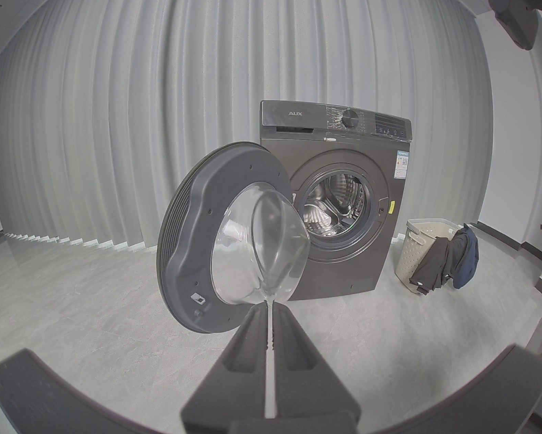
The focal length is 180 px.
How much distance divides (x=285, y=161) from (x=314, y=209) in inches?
17.57

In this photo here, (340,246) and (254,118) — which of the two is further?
(254,118)

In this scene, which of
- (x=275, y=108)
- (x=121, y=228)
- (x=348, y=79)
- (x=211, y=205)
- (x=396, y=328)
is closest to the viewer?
(x=211, y=205)

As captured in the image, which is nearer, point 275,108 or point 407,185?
point 275,108

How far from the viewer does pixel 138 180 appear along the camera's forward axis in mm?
1002

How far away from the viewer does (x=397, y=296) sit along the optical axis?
0.800 m

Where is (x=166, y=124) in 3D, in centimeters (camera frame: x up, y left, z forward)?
(57.0, 64.7, 91.4)

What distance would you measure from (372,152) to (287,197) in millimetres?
366

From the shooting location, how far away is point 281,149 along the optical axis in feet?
1.835

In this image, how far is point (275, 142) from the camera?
54.9cm

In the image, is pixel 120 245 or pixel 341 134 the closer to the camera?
pixel 341 134

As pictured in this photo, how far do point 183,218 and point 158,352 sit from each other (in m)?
0.662

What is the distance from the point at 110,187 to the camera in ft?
3.267

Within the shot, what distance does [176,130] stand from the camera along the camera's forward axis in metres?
0.948

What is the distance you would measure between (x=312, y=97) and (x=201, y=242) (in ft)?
3.581

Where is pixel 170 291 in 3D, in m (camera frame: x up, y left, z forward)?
(-0.117, 0.155, 0.243)

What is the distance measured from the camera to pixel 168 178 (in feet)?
3.393

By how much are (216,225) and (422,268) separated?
3.158ft

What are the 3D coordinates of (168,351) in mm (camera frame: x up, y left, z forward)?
(-527, 390, 529)

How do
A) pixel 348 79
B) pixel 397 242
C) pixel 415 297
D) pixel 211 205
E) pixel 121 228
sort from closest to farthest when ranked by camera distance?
1. pixel 211 205
2. pixel 415 297
3. pixel 348 79
4. pixel 121 228
5. pixel 397 242

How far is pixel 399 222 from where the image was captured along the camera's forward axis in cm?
132.8

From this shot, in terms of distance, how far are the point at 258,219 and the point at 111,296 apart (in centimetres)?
103.6

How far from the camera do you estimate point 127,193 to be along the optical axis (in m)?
1.040
